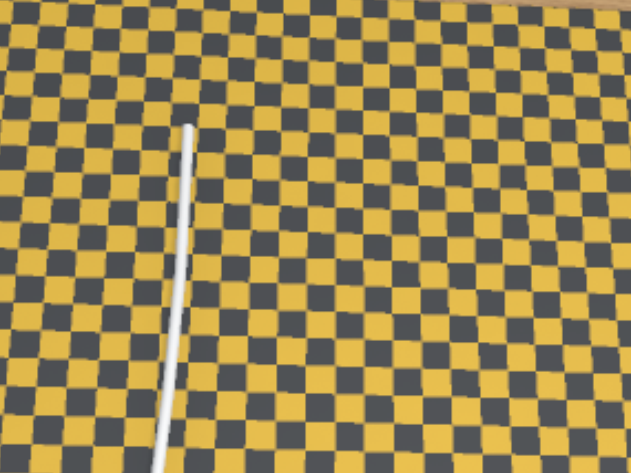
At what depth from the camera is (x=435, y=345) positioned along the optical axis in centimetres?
45.7

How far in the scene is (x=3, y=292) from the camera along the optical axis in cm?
45.6

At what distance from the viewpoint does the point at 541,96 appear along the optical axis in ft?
1.648

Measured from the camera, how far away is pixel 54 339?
17.71 inches

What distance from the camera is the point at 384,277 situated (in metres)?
0.467

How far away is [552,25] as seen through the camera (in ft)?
1.692
